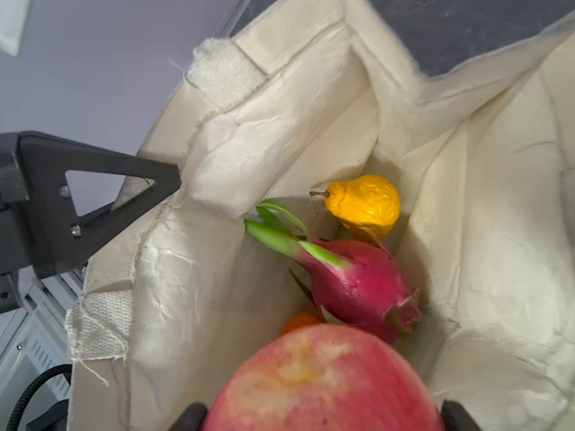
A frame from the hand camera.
nearest pick (the spot at column 306, row 202, the spot at column 488, row 80): The spot at column 488, row 80
camera-nearest of the spot at column 128, row 244 and the spot at column 296, row 248: The spot at column 128, row 244
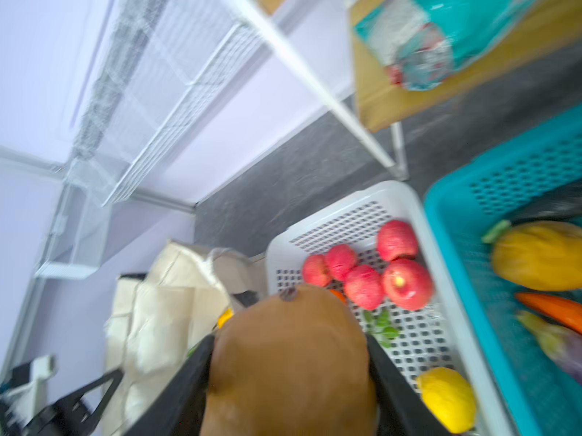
nearest pick (the spot at column 173, row 253, the spot at column 563, row 250): The spot at column 563, row 250
camera-nearest of the spot at column 294, row 67 and the spot at column 271, row 305: The spot at column 271, row 305
